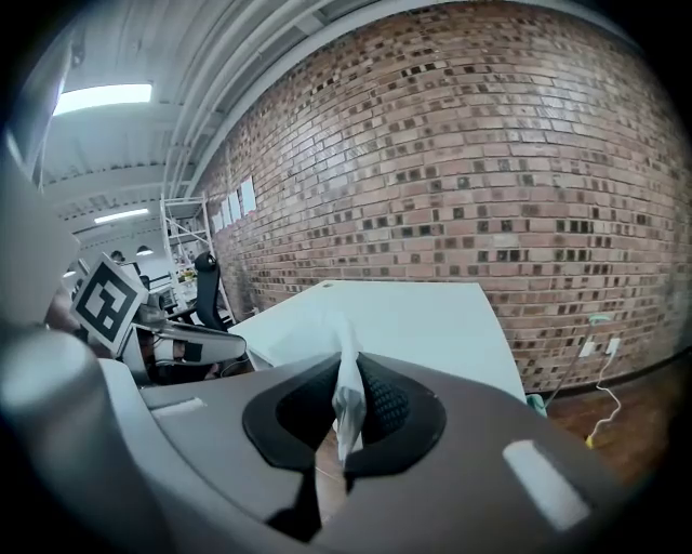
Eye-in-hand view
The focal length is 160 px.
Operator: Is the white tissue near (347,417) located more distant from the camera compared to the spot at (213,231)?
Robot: no
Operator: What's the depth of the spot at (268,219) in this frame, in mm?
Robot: Maybe 1144 mm.
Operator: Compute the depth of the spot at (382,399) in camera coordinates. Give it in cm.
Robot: Looks like 7.3 cm.
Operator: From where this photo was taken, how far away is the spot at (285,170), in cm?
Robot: Maybe 94.1 cm.
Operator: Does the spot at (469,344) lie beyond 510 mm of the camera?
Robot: no
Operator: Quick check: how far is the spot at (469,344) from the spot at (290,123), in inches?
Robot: Roughly 55.9 in.
